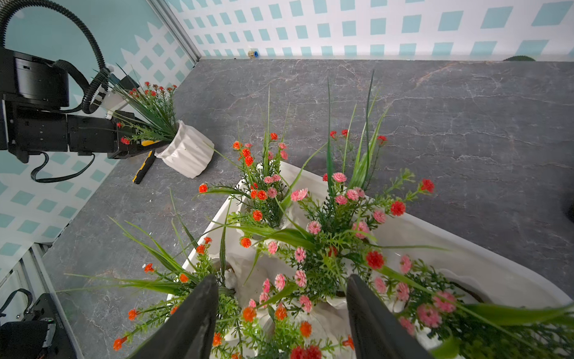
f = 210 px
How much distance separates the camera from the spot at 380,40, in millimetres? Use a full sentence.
The range from the camera to the spot at 380,40 is 437 mm.
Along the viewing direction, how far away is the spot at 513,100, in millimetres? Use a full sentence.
Measured from the camera, the spot at 513,100 is 301 mm away.
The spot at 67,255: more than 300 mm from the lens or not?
yes
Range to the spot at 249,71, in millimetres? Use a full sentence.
The camera sees the spot at 249,71 at a depth of 575 mm.
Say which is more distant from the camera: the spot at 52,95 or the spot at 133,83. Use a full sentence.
Depth comparison of the spot at 52,95 and the spot at 133,83: the farther is the spot at 133,83.
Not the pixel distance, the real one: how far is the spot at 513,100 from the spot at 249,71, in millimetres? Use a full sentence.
The spot at 249,71 lies at a distance from the spot at 513,100 of about 544 mm.
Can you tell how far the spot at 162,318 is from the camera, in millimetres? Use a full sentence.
By my estimate, the spot at 162,318 is 194 mm from the camera.
